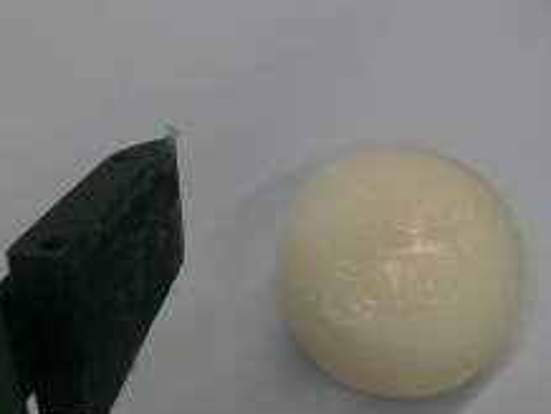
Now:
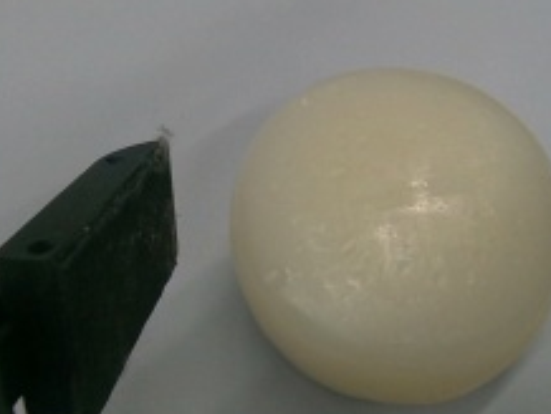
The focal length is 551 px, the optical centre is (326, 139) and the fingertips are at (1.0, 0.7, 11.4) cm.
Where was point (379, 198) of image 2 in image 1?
[388, 242]
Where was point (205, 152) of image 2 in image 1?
[246, 210]
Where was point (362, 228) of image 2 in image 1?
[376, 263]
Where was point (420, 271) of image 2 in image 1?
[418, 294]
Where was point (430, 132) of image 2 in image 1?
[425, 193]
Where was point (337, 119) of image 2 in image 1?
[356, 184]
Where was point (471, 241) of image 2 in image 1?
[454, 272]
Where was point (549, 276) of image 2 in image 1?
[512, 300]
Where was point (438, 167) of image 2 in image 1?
[430, 219]
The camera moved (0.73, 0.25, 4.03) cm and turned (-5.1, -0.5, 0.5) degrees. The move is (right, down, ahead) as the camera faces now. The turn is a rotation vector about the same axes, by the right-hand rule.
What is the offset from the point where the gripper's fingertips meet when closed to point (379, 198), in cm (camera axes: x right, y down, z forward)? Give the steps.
In image 1: (388, 242)
Lens distortion: small
Corrected for the turn = (388, 242) rotated by (5.1, 0.5, -0.5) degrees = (393, 191)
Parallax in x = 393 - 379 = 14 px
Pixels from centre = 393 - 326 = 67 px
Depth = (focal length * move right - pixels from centre * move ahead) / parallax = (551 * 0.73 - 67 * 4.03) / 14 = (402.23 - 270.01) / 14 = 132.22 / 14 = 9.4 cm
Right of the camera = (x - centre x) * depth / focal length = (379 - 326) * 9.4 / 551 = 0.9 cm
Down from the camera = (y - centre y) * depth / focal length = (198 - 139) * 9.4 / 551 = 1.0 cm
Offset = (right, down, depth) - fingertips = (0.9, 1.0, 9.4) - (1.0, 0.7, 11.4) = (-0.1, 0.3, -2.0) cm
Between the fingers? yes
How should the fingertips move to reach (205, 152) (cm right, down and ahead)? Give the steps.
In image 1: (246, 210)
Lens distortion: small
Corrected for the turn = (246, 210) rotated by (5.1, 0.5, -0.5) degrees = (252, 161)
Parallax in x = 252 - 205 = 47 px
Pixels from centre = 252 - 326 = -74 px
Depth = (focal length * move right - pixels from centre * move ahead) / parallax = (551 * 0.73 - (-74) * 4.03) / 47 = (402.23 - (-298.22)) / 47 = 700.45 / 47 = 14.9 cm
Right of the camera = (x - centre x) * depth / focal length = (205 - 326) * 14.9 / 551 = -3.3 cm
Down from the camera = (y - centre y) * depth / focal length = (152 - 139) * 14.9 / 551 = 0.4 cm
Offset = (right, down, depth) - fingertips = (-3.3, 0.4, 14.9) - (1.0, 0.7, 11.4) = (-4.3, -0.3, 3.5) cm
Between the fingers? no
